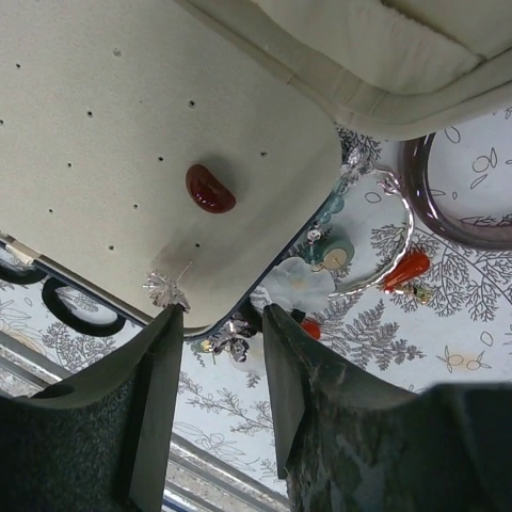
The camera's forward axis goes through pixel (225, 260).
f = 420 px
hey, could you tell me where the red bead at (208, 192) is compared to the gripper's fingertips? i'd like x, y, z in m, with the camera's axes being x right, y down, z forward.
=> [-0.005, -0.040, -0.018]
